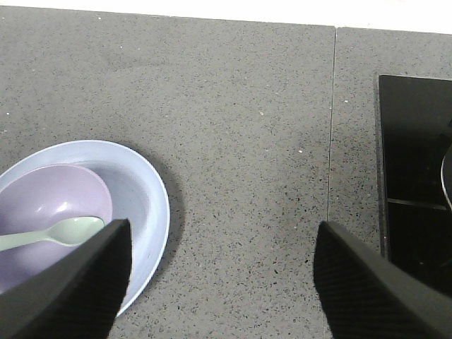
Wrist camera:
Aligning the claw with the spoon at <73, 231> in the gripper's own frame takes 162 mm left and 136 mm down.
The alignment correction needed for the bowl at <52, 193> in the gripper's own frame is 197 mm left and 110 mm down.
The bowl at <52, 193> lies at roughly 406 mm from the camera.
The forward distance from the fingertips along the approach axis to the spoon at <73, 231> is 226 mm.
